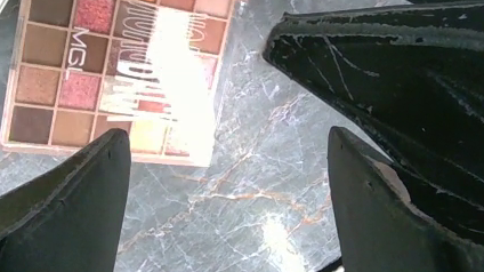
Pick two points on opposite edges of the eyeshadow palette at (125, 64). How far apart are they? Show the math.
Physical size: about 10.4 cm
Edges: (16, 39), (216, 86)
Size in pixels = sqrt((216 - 16)^2 + (86 - 39)^2) = 205 px
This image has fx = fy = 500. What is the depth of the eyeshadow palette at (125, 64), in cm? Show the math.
Depth = focal length * physical size / size in pixels = 500 * 10.4 / 205 = 25.4 cm
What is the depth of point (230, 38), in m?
0.268
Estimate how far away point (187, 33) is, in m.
0.258
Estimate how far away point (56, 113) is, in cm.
24.4
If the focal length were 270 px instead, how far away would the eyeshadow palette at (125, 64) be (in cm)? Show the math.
Depth = focal length * physical size / size in pixels = 270 * 10.4 / 205 = 13.7 cm
